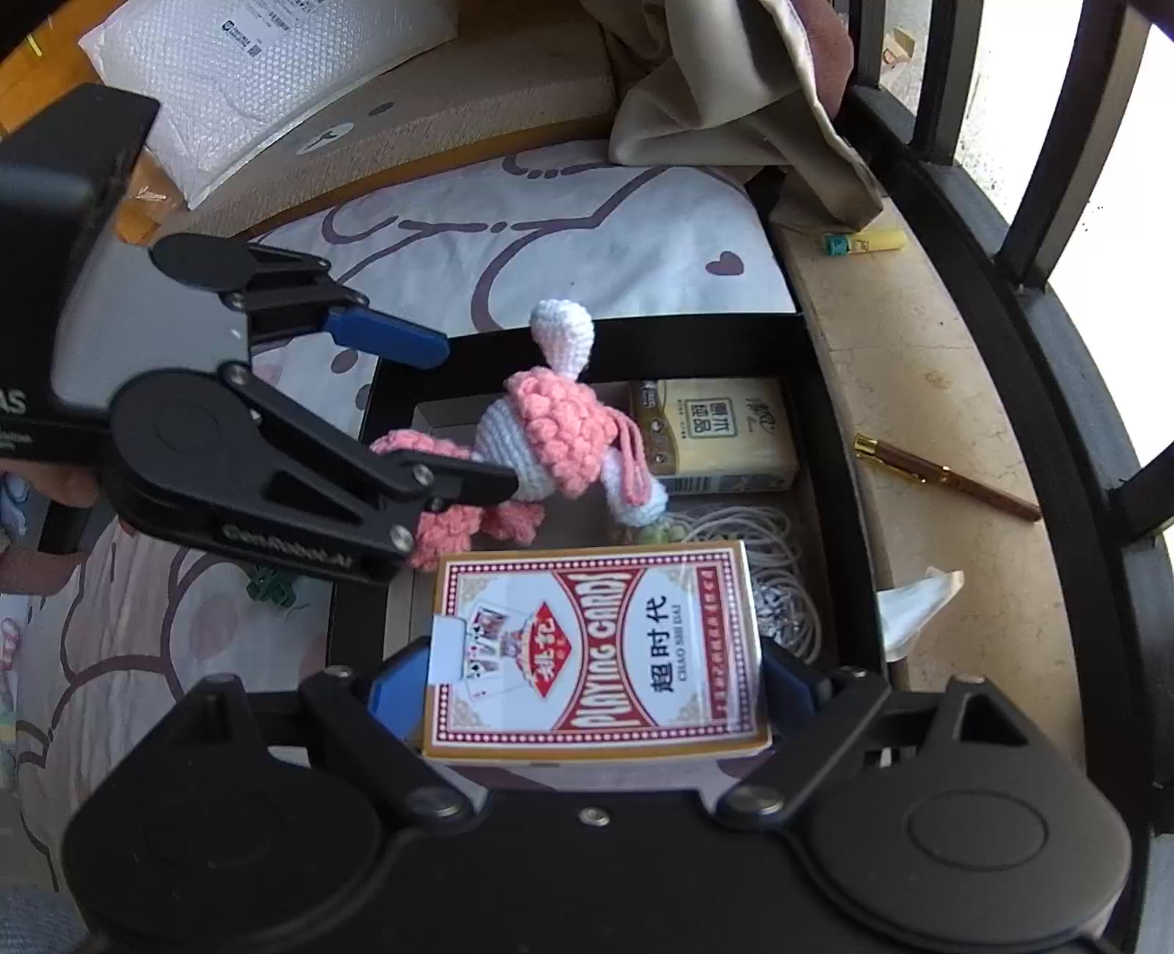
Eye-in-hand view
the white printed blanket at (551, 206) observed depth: 370 millimeters.
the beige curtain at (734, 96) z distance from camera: 293 millimeters.
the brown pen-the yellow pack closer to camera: The yellow pack.
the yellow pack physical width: 69 millimeters.
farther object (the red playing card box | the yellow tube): The yellow tube.
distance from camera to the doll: 207 millimeters.
